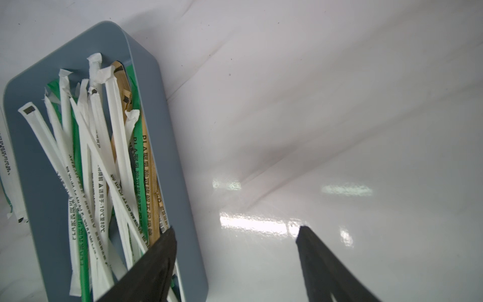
Depth aside, aligning with the storage box @ [104, 39] needs a move of 11.9 cm to the left and 10.1 cm up.
From the lens, the storage box @ [104, 39] is about 15.0 cm away.
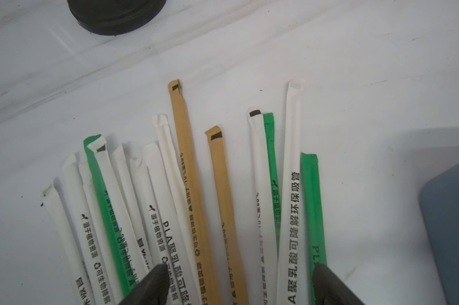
Depth aside, aligning with the green straw @ [310, 162] needs a move of 5.4 cm to the right and 2.3 cm up.
From the lens, the green straw @ [310, 162] is about 15.2 cm away.
